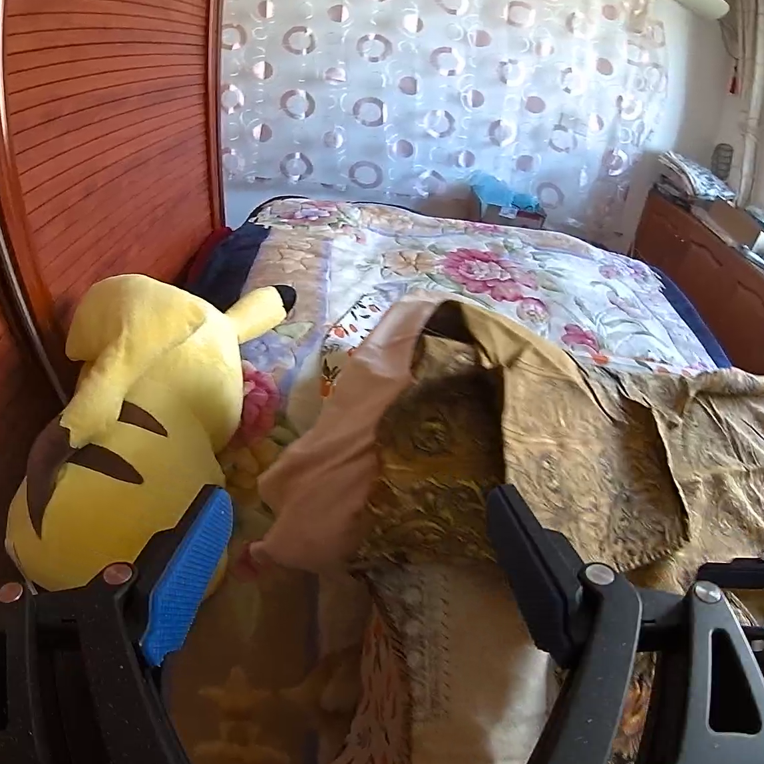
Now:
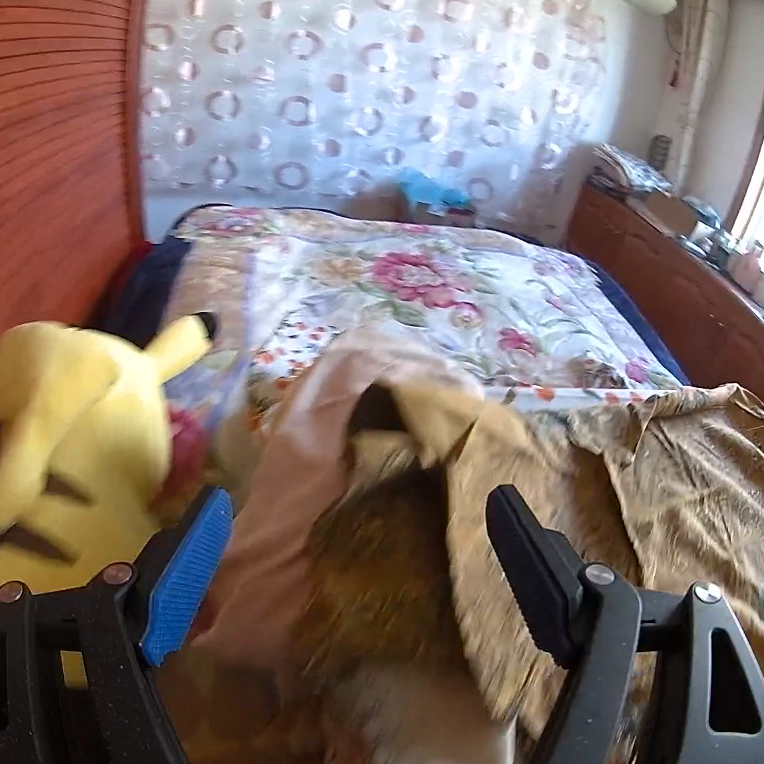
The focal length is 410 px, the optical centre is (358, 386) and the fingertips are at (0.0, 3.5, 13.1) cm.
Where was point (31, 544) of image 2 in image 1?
[100, 464]
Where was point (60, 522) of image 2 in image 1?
[131, 448]
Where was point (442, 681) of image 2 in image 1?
[489, 586]
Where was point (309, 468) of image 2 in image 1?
[379, 384]
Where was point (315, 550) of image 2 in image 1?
[380, 444]
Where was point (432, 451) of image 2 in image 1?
[492, 357]
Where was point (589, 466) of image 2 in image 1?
[639, 419]
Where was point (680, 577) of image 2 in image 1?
[723, 540]
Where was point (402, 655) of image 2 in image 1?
[451, 553]
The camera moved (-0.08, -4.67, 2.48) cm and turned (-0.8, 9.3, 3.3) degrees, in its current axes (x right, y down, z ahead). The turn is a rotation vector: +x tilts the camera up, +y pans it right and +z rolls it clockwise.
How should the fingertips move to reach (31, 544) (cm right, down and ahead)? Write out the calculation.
Match in image 1: (100, 464)
Lens distortion: too large to triangulate
Estimated depth ≈ 21.4 cm
Right of the camera ≈ -24.2 cm
Down from the camera ≈ 11.7 cm
From the fingertips = (right, down, depth) − fingertips = (-24.2, 11.7, 21.4) − (0.0, 3.5, 13.1) = (-24.2, 8.2, 8.3) cm
Between the fingers? no
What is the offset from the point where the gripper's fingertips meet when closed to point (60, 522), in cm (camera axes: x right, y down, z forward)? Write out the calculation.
Match in image 1: (131, 448)
Lens distortion: too large to triangulate
Estimated depth ≈ 24.0 cm
Right of the camera ≈ -22.9 cm
Down from the camera ≈ 10.4 cm
From the fingertips = (right, down, depth) − fingertips = (-22.9, 10.4, 24.0) − (0.0, 3.5, 13.1) = (-22.9, 6.9, 10.9) cm
Between the fingers? no
